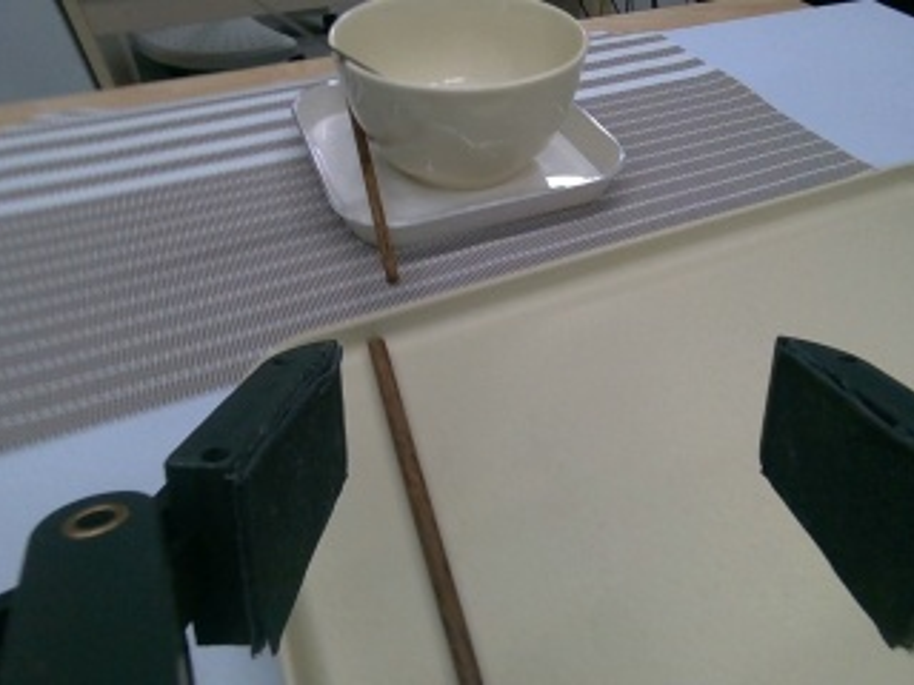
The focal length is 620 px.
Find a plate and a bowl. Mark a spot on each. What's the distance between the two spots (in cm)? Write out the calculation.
Plate: pixel (435, 215), depth ≈ 28.1 cm
Bowl: pixel (458, 104), depth ≈ 25.5 cm
Offset in the image plane ≈ 4.2 cm
Depth offset = 28.1 − 25.5 = 2.6 cm
Distance = √(offset in the image plane² + depth offset²) = √(4.2² + 2.6²) = 4.9 cm
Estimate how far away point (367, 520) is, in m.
0.192
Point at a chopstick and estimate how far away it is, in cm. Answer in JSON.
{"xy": [384, 369], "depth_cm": 22.8}
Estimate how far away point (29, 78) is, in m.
1.164
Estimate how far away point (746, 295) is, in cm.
26.8
